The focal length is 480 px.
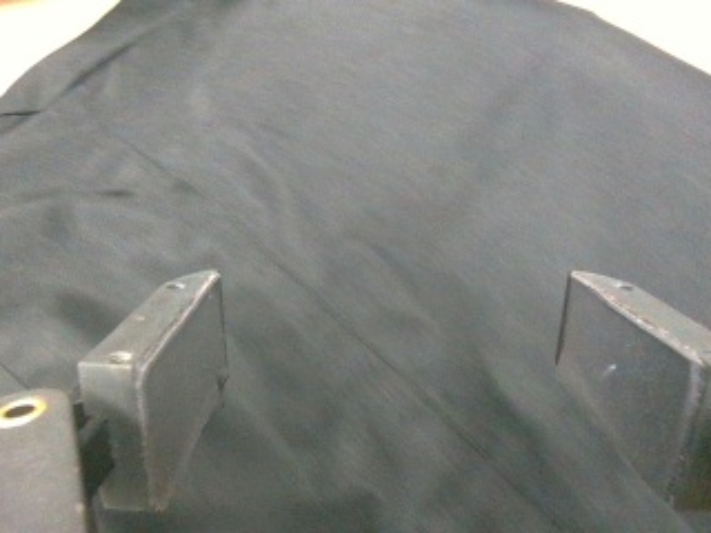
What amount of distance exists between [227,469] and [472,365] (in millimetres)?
73

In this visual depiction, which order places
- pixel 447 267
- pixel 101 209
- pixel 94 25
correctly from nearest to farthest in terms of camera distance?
pixel 447 267, pixel 101 209, pixel 94 25

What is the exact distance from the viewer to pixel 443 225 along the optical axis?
0.160 meters

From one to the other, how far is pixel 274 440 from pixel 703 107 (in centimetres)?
18.8

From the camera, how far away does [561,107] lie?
0.181 m

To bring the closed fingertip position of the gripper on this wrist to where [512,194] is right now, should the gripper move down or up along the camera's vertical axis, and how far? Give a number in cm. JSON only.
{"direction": "up", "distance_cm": 3.1}

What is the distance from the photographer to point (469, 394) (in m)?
0.135

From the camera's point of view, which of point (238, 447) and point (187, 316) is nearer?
point (187, 316)

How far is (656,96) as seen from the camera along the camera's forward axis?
0.181 meters

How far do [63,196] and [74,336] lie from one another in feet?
0.203

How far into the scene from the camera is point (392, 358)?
0.463 feet

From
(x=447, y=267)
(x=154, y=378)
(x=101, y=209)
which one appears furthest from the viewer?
(x=101, y=209)

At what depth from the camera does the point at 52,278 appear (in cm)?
16.2

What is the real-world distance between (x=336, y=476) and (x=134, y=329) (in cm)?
7.4

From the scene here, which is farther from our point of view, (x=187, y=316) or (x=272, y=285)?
(x=272, y=285)

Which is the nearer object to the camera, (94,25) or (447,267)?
(447,267)

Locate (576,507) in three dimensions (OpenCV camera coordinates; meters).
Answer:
(0.054, 0.059, 0.118)

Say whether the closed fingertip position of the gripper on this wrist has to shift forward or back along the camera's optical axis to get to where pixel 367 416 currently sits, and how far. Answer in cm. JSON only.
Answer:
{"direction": "forward", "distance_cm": 2.0}

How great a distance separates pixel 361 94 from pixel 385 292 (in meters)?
0.086

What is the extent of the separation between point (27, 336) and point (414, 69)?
0.170m

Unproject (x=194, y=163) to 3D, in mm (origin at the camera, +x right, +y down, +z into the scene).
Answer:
(-61, -39, 182)

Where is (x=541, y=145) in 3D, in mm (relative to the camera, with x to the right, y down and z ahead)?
(66, -43, 173)

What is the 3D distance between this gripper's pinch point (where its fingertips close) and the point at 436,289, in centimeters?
4.2

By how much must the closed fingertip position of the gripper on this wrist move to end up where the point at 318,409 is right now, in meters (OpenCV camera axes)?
(-0.018, 0.033, 0.021)

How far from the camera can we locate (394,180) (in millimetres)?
170

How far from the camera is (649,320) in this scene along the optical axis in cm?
7.4

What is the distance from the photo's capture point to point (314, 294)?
0.151m
